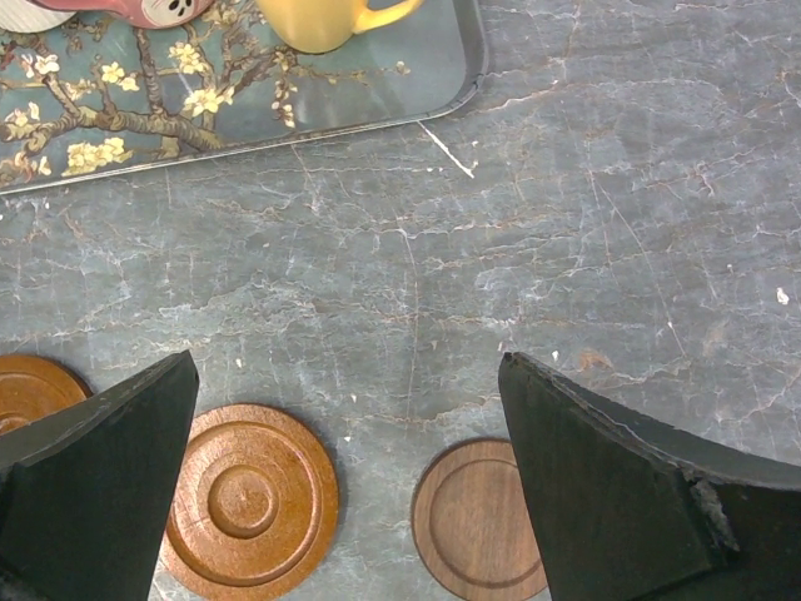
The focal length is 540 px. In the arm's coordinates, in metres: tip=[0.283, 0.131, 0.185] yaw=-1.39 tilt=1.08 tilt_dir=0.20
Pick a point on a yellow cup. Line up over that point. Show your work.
Yellow cup: pixel (326, 25)
Where the gripper would land: (358, 388)
Gap right in the picture ≈ -0.018 m
Gap up in the picture ≈ 0.213 m
Picture right, in the arm's axes = (cos(yaw), sin(yaw)) = (cos(-1.39), sin(-1.39)) = (0.180, -0.984)
Picture up, in the arm's axes = (-sin(yaw), cos(yaw)) = (0.984, 0.180)
Move = gap right · picture right + gap up · picture up = -0.018 · (0.180, -0.984) + 0.213 · (0.984, 0.180) = (0.206, 0.056) m
Target = tip + move = (0.283, 0.131) + (0.206, 0.056) = (0.489, 0.187) m
Distance to move = √(0.206² + 0.056²) = 0.213 m
Lined up before moving (within 0.02 m)? 0.213 ≥ 0.02, so no
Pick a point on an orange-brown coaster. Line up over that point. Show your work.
Orange-brown coaster: pixel (255, 500)
Where the gripper would land: (358, 388)
Gap right in the picture ≈ -0.058 m
Gap up in the picture ≈ -0.063 m
Picture right, in the arm's axes = (cos(yaw), sin(yaw)) = (cos(-1.39), sin(-1.39)) = (0.180, -0.984)
Picture up, in the arm's axes = (-sin(yaw), cos(yaw)) = (0.984, 0.180)
Move = gap right · picture right + gap up · picture up = -0.058 · (0.180, -0.984) + (-0.063) · (0.984, 0.180) = (-0.072, 0.046) m
Target = tip + move = (0.283, 0.131) + (-0.072, 0.046) = (0.211, 0.177) m
Distance to move = √((-0.072)² + 0.046²) = 0.085 m
Lined up before moving (within 0.02 m)? 0.085 ≥ 0.02, so no
